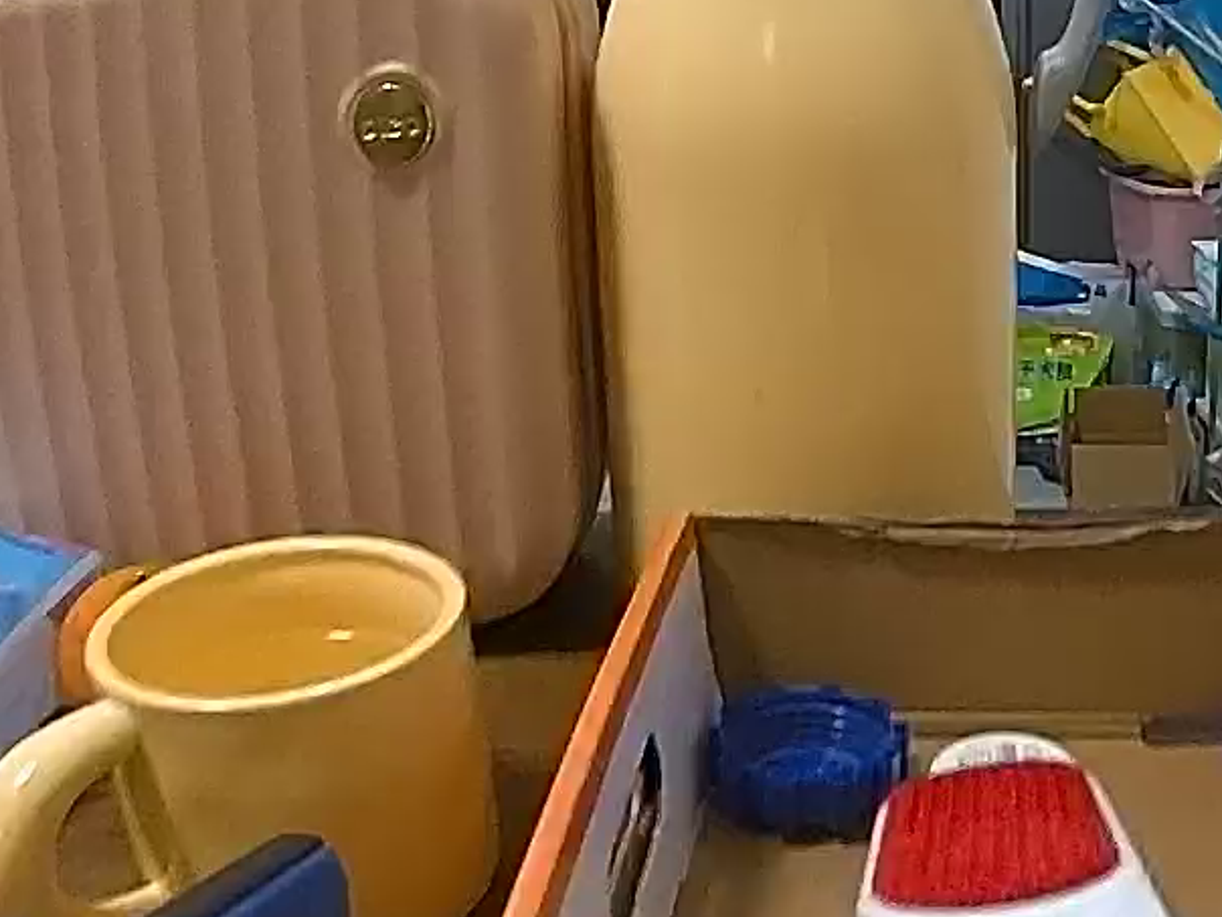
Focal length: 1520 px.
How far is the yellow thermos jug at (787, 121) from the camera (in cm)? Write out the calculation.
True span: about 13.2 cm
Edges: (596, 110), (1016, 135)
Span in pixels = sqrt((1016 - 596)^2 + (135 - 110)^2) = 421 px
Distance from the camera = focal length * true span / span in pixels = 1520 * 13.2 / 421 = 47.7 cm
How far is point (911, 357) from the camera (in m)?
0.471
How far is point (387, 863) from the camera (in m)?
0.335
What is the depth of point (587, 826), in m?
0.285
